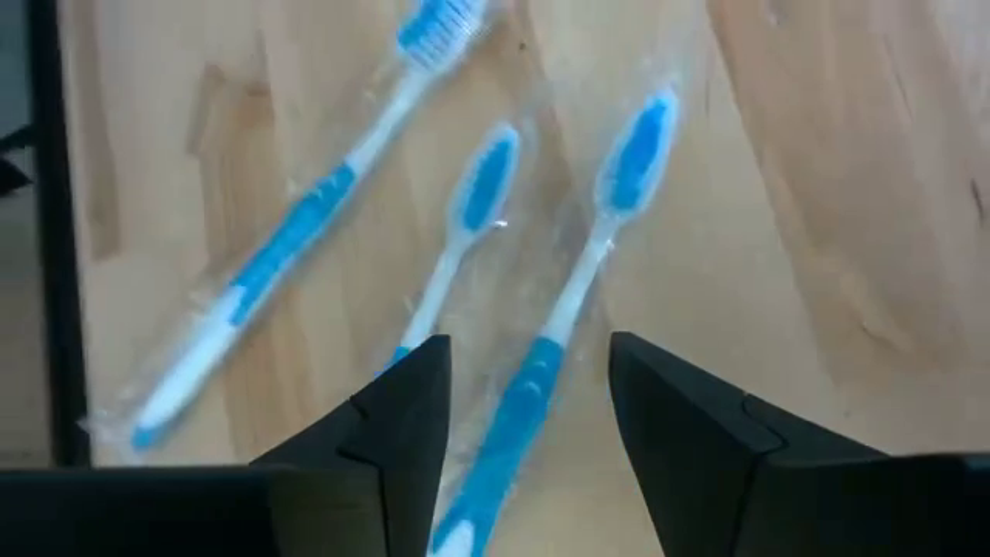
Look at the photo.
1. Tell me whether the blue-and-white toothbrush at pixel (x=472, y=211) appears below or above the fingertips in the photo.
above
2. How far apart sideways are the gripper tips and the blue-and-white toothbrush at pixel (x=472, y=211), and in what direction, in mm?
16mm to the left
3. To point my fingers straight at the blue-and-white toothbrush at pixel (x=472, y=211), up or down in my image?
up
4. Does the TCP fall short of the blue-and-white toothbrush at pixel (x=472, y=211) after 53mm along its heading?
no
